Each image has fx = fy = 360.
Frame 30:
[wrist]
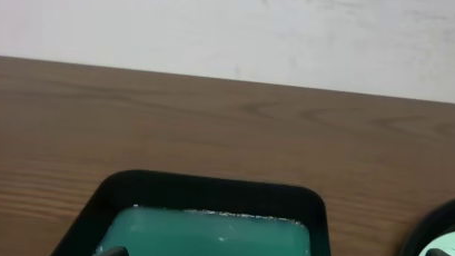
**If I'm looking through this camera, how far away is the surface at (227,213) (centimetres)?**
32.5

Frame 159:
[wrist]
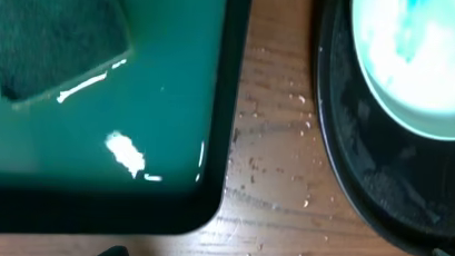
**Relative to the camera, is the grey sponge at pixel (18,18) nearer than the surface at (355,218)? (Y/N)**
Y

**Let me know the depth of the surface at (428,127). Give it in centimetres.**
23.4

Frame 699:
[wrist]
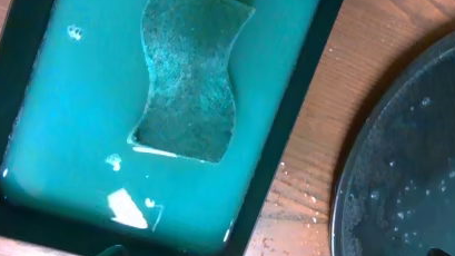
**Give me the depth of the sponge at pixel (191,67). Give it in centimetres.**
25.8

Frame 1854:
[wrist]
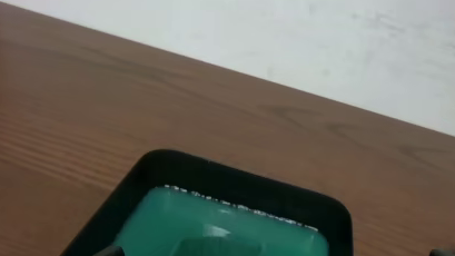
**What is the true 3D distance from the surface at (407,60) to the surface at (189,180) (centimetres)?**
41.3

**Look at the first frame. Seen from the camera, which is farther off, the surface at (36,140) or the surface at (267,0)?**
surface at (267,0)

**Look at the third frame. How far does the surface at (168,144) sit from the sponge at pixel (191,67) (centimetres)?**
5.6

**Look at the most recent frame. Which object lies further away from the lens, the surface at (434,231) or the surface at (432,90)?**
surface at (432,90)

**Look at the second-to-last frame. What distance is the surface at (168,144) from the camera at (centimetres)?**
26.1

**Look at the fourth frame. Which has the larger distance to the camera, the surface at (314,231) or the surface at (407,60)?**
surface at (407,60)

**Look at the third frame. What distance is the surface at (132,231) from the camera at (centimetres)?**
29.2

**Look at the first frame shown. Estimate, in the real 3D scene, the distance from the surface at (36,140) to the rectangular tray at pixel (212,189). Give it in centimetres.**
23.0

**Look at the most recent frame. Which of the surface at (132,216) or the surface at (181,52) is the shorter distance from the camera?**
surface at (132,216)

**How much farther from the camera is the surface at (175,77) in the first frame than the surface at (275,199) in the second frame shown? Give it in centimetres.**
34.5

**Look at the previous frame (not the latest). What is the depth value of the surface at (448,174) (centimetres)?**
29.8

